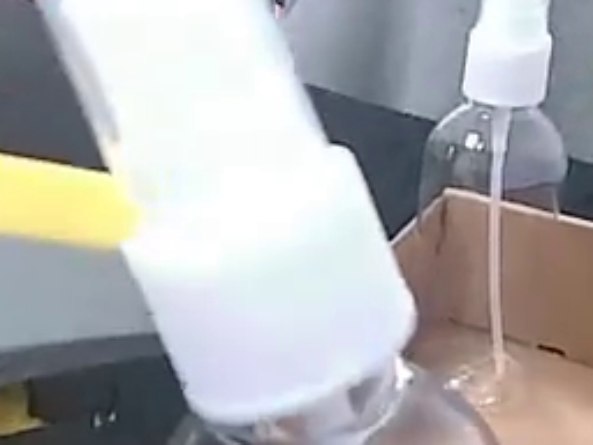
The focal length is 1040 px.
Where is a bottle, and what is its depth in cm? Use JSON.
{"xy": [499, 151], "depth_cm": 30.4}
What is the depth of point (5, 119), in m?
0.521
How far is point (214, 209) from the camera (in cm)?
9.9
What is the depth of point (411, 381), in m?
0.115
